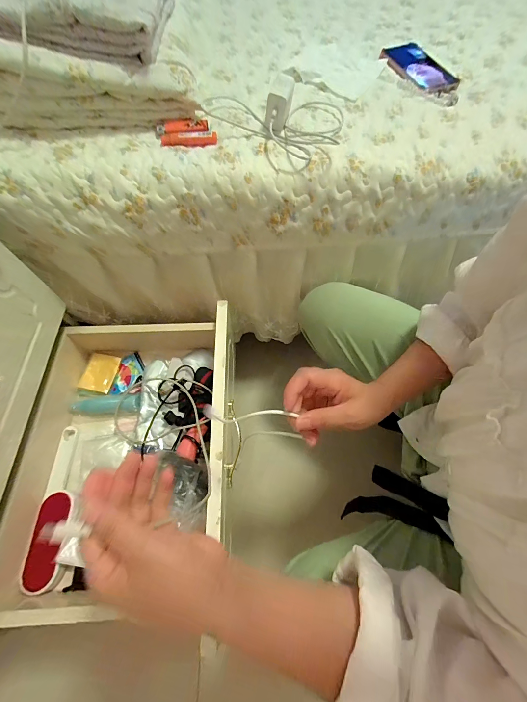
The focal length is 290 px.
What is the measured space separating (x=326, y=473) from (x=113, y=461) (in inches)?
17.26

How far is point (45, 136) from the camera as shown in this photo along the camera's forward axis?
0.438 metres

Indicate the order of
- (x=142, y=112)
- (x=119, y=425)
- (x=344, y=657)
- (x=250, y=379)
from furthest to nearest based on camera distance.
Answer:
(x=250, y=379), (x=119, y=425), (x=142, y=112), (x=344, y=657)

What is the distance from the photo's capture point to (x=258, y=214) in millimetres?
440

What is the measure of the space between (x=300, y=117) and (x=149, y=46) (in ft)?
0.765

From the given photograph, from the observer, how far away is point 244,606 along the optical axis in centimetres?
21.3

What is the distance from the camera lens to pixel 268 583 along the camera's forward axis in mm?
237

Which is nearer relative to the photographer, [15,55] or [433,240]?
[15,55]

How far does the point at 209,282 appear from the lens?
0.537 metres

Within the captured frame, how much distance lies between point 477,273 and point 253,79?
0.535m

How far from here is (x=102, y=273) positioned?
1.635ft

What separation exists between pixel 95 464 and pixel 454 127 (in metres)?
0.820

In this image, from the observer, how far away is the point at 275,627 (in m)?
0.217

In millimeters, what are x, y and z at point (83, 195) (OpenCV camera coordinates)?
(-254, -221, 413)

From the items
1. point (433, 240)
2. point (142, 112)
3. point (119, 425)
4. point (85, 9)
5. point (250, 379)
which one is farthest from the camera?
point (250, 379)

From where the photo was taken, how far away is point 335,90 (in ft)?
1.627

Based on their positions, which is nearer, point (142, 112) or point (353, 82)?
point (142, 112)

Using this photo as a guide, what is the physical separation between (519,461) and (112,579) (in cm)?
28.1

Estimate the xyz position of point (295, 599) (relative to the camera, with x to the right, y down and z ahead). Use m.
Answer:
(0.026, 0.198, 0.242)

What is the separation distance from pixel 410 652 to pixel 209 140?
621 millimetres

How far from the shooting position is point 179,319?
61.5cm

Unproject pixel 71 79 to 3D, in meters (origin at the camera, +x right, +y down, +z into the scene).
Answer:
(-0.256, -0.364, 0.384)
